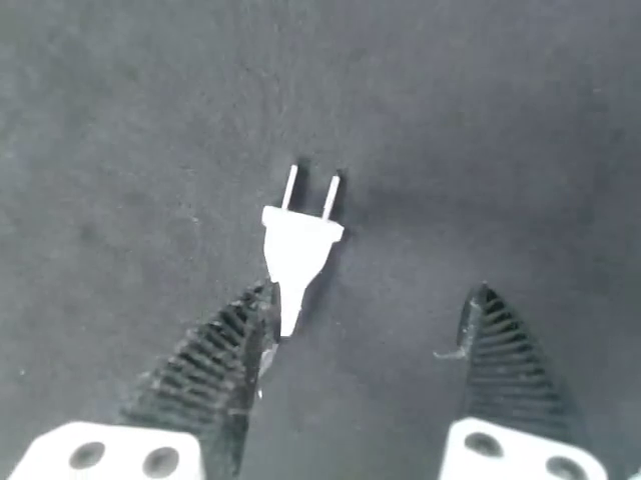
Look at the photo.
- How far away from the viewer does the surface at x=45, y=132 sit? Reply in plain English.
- The camera is 0.132 m from the surface at x=45, y=132.
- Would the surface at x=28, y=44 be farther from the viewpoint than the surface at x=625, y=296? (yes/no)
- No.
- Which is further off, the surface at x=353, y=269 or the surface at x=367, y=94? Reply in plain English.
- My answer is the surface at x=353, y=269.
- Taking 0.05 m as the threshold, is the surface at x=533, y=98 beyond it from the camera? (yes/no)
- Yes.
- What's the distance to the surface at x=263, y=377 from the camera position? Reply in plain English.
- Somewhere near 0.174 m.
